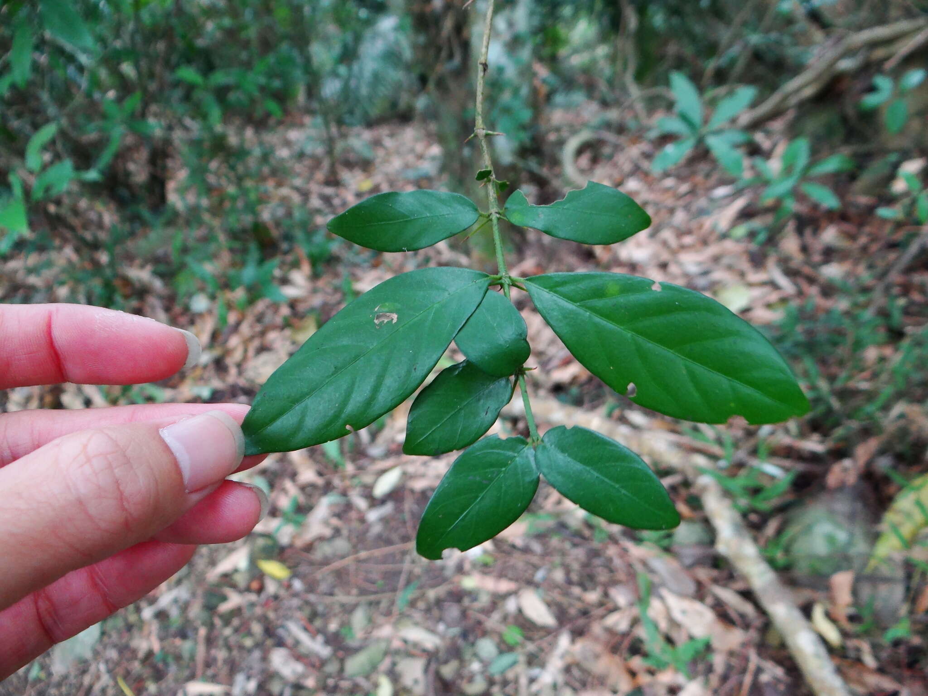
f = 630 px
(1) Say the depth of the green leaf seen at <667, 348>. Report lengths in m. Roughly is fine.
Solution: 0.12 meters
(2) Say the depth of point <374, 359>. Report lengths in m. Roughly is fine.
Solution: 0.12 meters
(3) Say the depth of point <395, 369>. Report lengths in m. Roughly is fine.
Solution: 0.12 meters
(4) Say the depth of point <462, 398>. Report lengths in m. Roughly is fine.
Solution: 0.12 meters
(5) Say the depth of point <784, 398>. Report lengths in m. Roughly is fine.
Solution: 0.11 meters
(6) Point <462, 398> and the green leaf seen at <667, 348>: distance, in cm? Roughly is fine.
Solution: 4 centimeters
